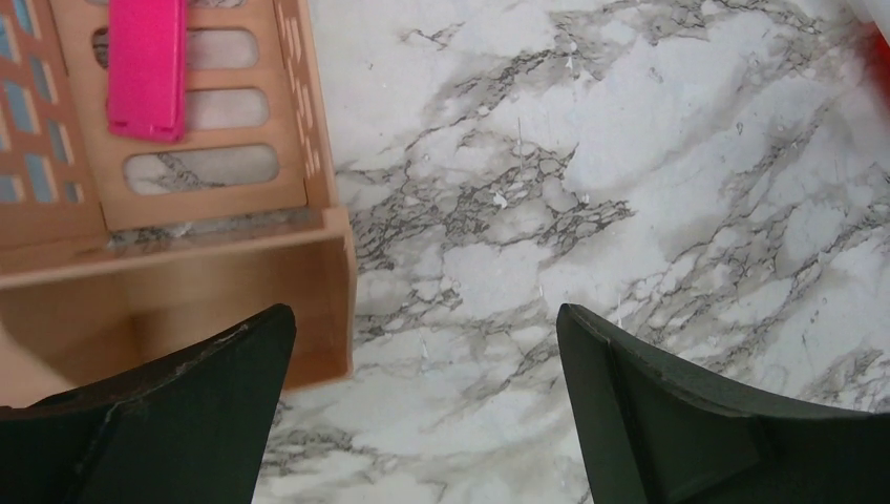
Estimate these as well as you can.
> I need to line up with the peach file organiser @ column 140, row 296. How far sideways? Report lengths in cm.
left 12.0 centimetres
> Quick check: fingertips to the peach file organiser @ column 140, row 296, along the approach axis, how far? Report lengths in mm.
26 millimetres
